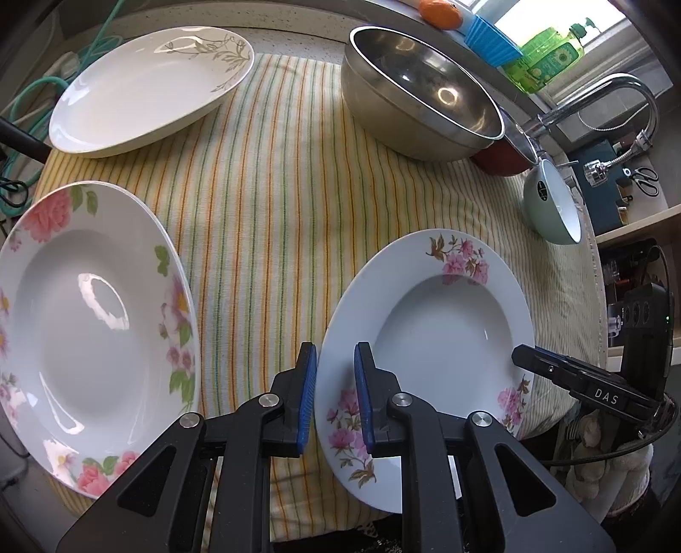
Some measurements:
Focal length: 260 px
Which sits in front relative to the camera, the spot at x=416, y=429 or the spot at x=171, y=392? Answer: spot at x=416, y=429
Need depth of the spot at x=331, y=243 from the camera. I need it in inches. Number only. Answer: 6.5
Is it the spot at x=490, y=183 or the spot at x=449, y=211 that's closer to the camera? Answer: spot at x=449, y=211
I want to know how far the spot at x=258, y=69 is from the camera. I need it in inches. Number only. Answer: 6.9
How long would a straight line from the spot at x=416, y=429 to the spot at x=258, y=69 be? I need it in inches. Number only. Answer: 11.0
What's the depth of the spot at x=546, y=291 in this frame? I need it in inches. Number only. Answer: 10.0
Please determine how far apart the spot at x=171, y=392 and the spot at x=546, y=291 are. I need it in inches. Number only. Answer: 15.0
